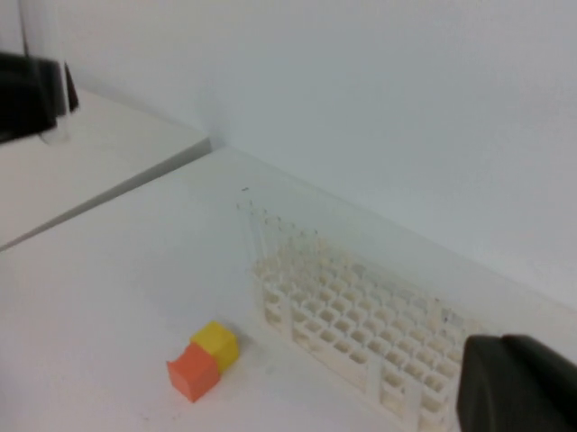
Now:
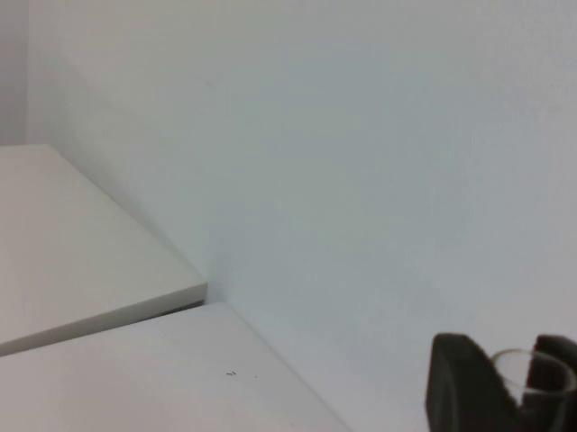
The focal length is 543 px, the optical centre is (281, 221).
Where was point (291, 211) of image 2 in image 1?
[249, 48]
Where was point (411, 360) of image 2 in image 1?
[359, 128]
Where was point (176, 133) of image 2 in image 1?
[146, 19]
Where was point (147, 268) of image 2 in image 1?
[159, 138]
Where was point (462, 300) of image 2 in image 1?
[377, 65]
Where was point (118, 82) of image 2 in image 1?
out of view
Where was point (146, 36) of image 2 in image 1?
out of view
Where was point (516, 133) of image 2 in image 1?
out of view
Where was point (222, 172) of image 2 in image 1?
[190, 38]
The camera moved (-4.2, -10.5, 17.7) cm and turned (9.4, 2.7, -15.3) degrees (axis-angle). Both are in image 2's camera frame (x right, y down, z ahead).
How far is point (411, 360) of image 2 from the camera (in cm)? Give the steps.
In image 1: (359, 128)
Lens distortion: small
Without the rotation = (359, 128) rotated by (-9.4, -2.7, 15.3) degrees = (342, 237)
Shift in y = 237 - 360 = -123 px
Pixels from centre = 237 - 221 = 16 px
Depth = (focal length × move down - pixels from centre × move ahead) / shift = (543 × (-10.5) - 16 × 17.7) / (-123) = (-5701.5 - 283.2) / (-123) = -5984.7 / (-123) = 48.7 cm
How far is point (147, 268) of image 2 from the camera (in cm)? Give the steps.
In image 1: (159, 138)
Lens distortion: small
Without the rotation = (159, 138) rotated by (-9.4, -2.7, 15.3) degrees = (149, 194)
Shift in y = 194 - 268 = -74 px
Pixels from centre = 194 - 221 = -27 px
Depth = (focal length × move down - pixels from centre × move ahead) / shift = (543 × (-10.5) - (-27) × 17.7) / (-74) = (-5701.5 - (-477.9)) / (-74) = -5223.6 / (-74) = 70.6 cm
